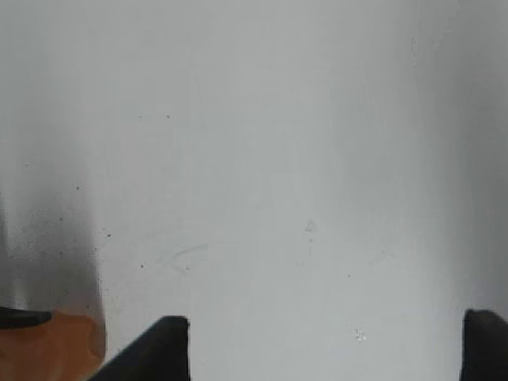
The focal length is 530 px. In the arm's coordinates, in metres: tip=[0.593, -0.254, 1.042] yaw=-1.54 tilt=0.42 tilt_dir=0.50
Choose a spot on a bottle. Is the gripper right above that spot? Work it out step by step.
Bottle: pixel (36, 353)
Going straight down, the gripper lands at: (394, 257)
Gap right in the image ≈ -0.231 m
Gap up in the image ≈ -0.059 m
Image right, in the arm's axes = (cos(yaw), sin(yaw)) = (cos(-1.54), sin(-1.54)) = (0.031, -1.000)
Image up, in the arm's axes = (-sin(yaw), cos(yaw)) = (1.000, 0.031)
Move = gap right × image right + gap up × image up = -0.231 × (0.031, -1.000) + (-0.059) × (1.000, 0.031) = (-0.066, 0.229) m
Goal = tip + move = (0.593, -0.254) + (-0.066, 0.229) = (0.527, -0.025) m
Length of the move = √((-0.066)² + 0.229²) = 0.238 m
Lined up (within 0.02 m)? 0.238 ≥ 0.02, so no
